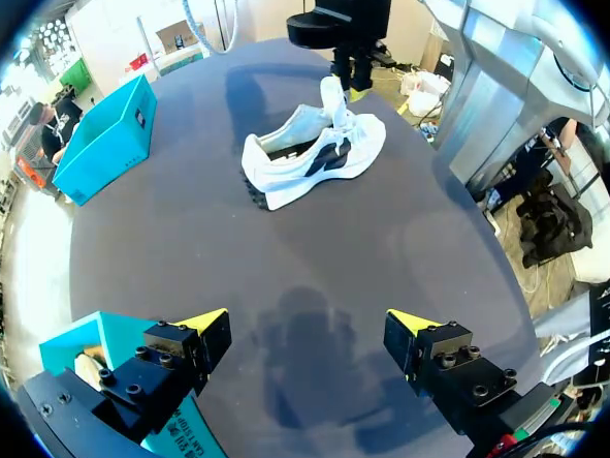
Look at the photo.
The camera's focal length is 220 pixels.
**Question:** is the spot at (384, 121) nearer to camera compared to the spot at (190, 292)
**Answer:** No

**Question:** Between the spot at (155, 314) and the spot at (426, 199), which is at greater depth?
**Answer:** the spot at (426, 199)

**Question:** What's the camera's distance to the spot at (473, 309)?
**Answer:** 279 mm or so.

